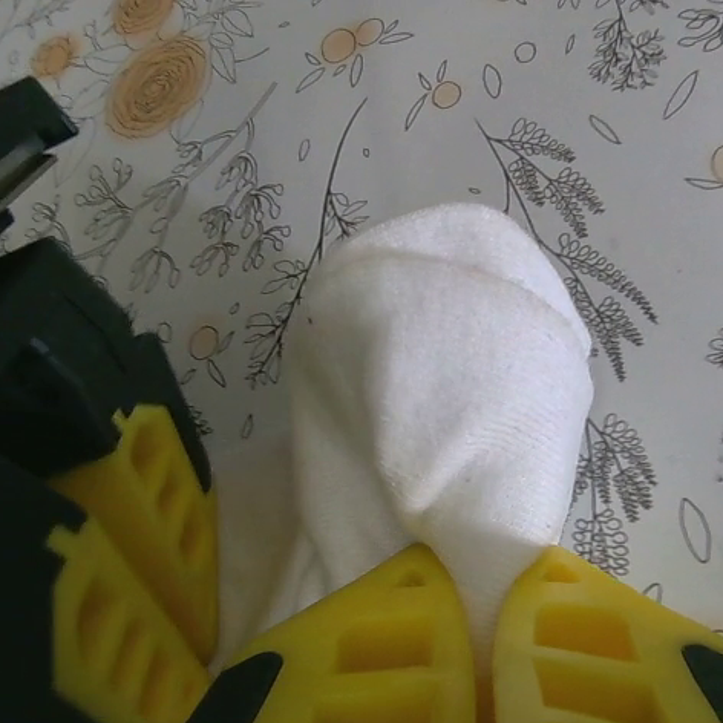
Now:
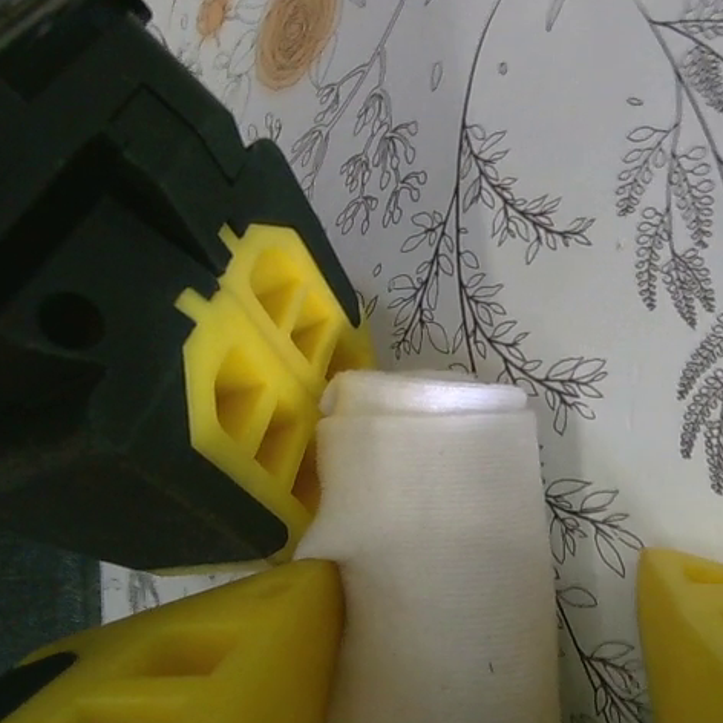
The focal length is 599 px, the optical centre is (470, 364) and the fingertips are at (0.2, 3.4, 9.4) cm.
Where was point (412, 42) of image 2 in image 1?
[282, 119]
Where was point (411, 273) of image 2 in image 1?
[270, 312]
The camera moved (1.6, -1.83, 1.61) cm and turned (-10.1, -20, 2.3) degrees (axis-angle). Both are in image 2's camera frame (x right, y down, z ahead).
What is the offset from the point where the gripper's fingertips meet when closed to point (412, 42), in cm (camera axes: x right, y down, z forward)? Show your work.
Match in image 1: (282, 119)
Lens distortion: small
Without the rotation = (282, 119) rotated by (10.1, 20, -2.3) degrees = (478, 5)
Shift in x = 478 - 412 = 66 px
Pixels from centre = 478 - 470 = 8 px
Depth = (focal length * move right - pixels from centre * move ahead) / shift = (599 * 1.6 - 8 * 1.61) / 66 = (958.4 - 12.88) / 66 = 945.52 / 66 = 14.3 cm
Right of the camera = (x - centre x) * depth / focal length = (412 - 470) * 14.3 / 599 = -1.4 cm
Down from the camera = (y - centre y) * depth / focal length = (42 - 364) * 14.3 / 599 = -7.7 cm
Offset = (right, down, depth) - fingertips = (-1.4, -7.7, 14.3) - (0.2, 3.4, 9.4) = (-1.6, -11.1, 4.9) cm
Between the fingers? no
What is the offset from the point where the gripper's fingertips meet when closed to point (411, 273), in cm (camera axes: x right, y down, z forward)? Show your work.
Match in image 1: (270, 312)
Lens distortion: small
Without the rotation = (270, 312) rotated by (10.1, 20, -2.3) degrees = (480, 211)
Shift in x = 480 - 411 = 69 px
Pixels from centre = 480 - 470 = 10 px
Depth = (focal length * move right - pixels from centre * move ahead) / shift = (599 * 1.6 - 10 * 1.61) / 69 = (958.4 - 16.1) / 69 = 942.3 / 69 = 13.7 cm
Right of the camera = (x - centre x) * depth / focal length = (411 - 470) * 13.7 / 599 = -1.3 cm
Down from the camera = (y - centre y) * depth / focal length = (273 - 364) * 13.7 / 599 = -2.1 cm
Offset = (right, down, depth) - fingertips = (-1.3, -2.1, 13.7) - (0.2, 3.4, 9.4) = (-1.5, -5.5, 4.3) cm
Between the fingers? no
